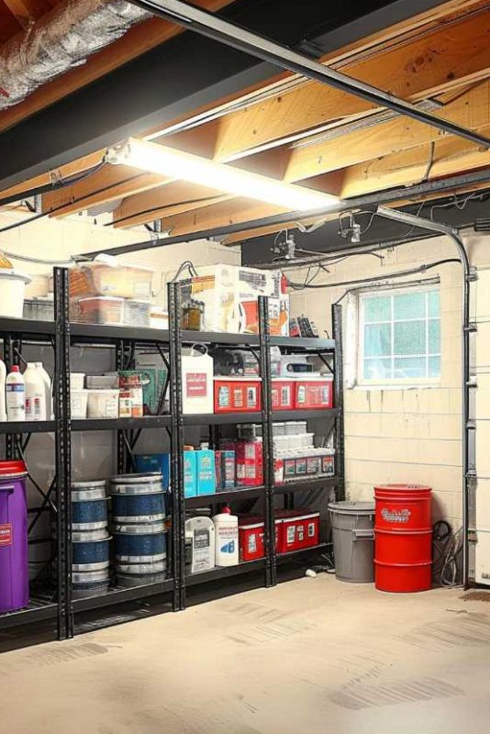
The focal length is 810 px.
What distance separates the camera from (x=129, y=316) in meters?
5.49

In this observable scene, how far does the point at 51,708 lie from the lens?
3.83 meters

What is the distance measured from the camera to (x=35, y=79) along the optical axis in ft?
11.0

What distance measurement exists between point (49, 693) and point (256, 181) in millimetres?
3003

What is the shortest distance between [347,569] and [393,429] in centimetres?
122

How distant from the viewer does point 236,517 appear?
627 cm

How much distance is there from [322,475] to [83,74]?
422 cm

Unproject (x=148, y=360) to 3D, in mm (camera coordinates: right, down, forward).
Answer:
(-763, -54, 6363)

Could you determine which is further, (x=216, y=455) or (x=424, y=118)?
(x=216, y=455)

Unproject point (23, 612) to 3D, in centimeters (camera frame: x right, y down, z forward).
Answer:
(-130, 144, 472)

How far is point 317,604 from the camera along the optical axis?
5804 millimetres

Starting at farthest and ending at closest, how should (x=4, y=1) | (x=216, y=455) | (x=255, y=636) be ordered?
(x=216, y=455) → (x=255, y=636) → (x=4, y=1)

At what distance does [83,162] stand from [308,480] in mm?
3325

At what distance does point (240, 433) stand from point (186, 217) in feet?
6.05

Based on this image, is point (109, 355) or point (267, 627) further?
point (109, 355)

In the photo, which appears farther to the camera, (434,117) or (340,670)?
(340,670)

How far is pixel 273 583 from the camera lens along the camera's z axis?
6.38 metres

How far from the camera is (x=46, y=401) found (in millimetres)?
4973

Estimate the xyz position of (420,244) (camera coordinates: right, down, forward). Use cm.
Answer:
(143, -100, 666)

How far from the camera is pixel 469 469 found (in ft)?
20.2

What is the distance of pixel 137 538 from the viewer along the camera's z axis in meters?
5.46

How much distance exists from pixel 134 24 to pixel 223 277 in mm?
3351

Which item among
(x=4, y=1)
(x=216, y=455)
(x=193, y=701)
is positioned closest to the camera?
(x=4, y=1)
